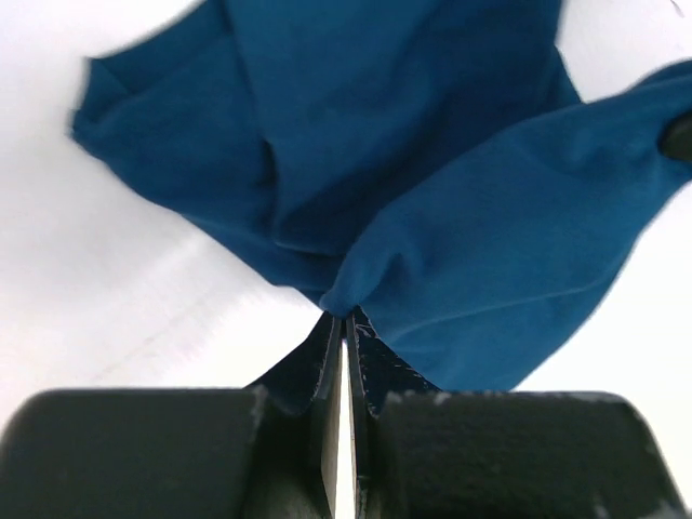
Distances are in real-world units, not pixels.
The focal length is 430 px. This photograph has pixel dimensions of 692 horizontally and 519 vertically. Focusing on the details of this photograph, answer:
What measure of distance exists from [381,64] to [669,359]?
293mm

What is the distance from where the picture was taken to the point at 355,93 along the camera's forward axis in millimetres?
205

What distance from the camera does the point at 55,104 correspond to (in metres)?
0.18

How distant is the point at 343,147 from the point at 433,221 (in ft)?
0.25

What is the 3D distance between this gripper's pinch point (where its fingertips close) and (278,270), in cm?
7.5

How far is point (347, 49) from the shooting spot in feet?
0.66

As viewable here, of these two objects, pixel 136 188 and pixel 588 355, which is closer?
pixel 136 188

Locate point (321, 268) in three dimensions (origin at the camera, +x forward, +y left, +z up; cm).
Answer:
(21.5, 1.0, 0.1)

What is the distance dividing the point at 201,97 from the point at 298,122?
0.147 feet

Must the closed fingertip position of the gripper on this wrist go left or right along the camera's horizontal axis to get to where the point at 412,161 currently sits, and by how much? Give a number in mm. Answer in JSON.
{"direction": "right", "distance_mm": 38}

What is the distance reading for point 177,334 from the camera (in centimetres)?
22.1

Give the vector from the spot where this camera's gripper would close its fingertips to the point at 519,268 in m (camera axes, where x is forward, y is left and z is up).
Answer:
(0.002, -0.066, 0.018)

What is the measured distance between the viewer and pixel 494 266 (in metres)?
0.15

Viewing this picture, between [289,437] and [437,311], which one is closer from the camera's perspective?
[289,437]

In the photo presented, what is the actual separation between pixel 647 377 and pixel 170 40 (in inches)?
14.45

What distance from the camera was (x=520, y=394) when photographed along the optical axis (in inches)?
1.31

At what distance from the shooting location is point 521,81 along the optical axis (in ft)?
0.72

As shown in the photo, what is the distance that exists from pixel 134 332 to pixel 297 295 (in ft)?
0.28

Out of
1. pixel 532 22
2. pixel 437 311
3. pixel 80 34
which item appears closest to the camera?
pixel 437 311

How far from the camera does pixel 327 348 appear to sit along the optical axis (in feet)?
0.33

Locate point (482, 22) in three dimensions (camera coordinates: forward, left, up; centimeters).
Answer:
(21.4, -7.3, 12.8)

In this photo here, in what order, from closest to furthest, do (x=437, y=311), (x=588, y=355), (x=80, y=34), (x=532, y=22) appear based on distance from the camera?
(x=437, y=311) < (x=80, y=34) < (x=532, y=22) < (x=588, y=355)

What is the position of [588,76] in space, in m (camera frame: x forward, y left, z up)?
(0.238, -0.142, 0.112)

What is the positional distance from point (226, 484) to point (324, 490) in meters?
0.04

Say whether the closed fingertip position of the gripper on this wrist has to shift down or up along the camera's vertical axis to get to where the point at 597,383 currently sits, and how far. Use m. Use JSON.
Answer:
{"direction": "down", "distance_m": 0.061}

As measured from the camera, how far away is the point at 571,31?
230 millimetres

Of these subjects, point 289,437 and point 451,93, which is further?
point 451,93
